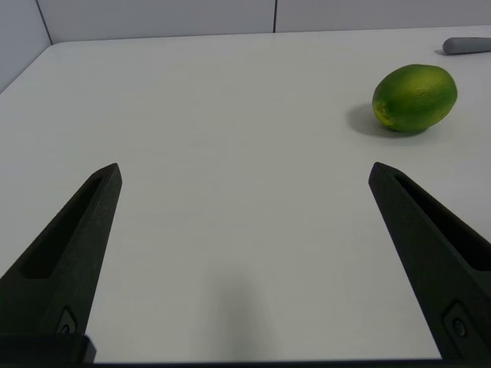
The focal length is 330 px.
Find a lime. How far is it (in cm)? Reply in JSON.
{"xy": [414, 98], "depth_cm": 30.4}
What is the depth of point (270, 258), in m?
0.235
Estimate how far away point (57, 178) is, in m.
0.309
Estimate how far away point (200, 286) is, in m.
0.220
